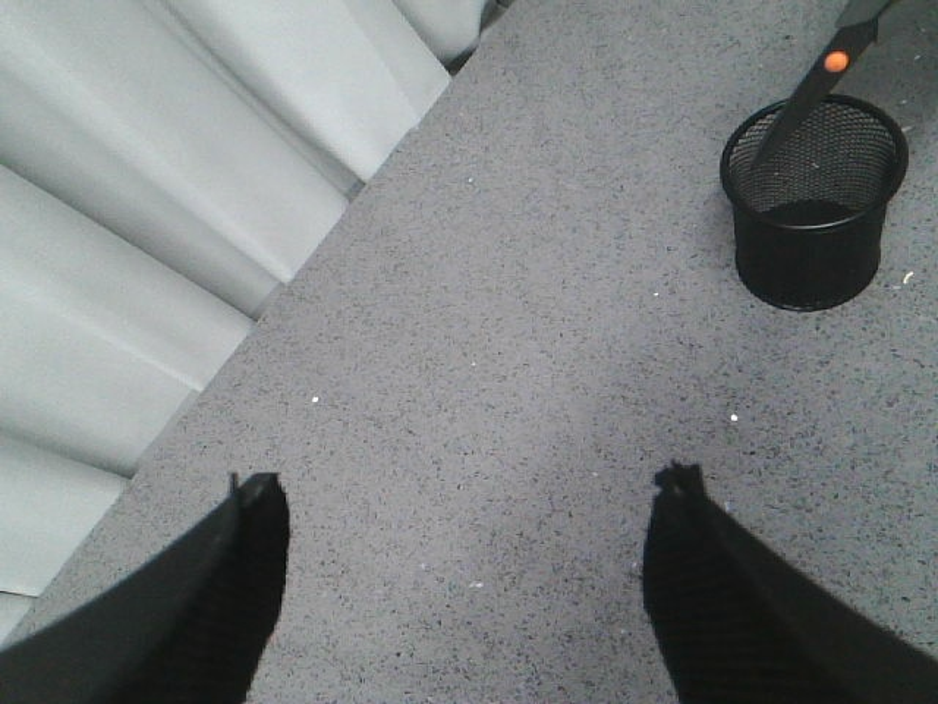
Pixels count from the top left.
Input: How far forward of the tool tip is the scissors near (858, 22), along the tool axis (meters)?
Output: 0.255 meters
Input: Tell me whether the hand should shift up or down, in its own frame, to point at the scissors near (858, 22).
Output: up
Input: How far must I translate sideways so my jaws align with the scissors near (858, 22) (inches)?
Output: right: 7.0 inches
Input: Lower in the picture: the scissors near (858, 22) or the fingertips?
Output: the fingertips
